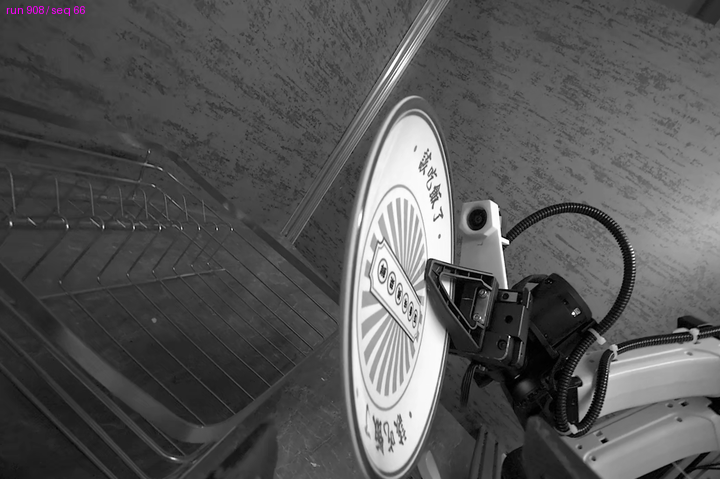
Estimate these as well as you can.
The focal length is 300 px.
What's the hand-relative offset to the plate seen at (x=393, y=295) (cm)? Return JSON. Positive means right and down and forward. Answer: {"right_cm": -0.2, "down_cm": -0.3, "forward_cm": 7.5}
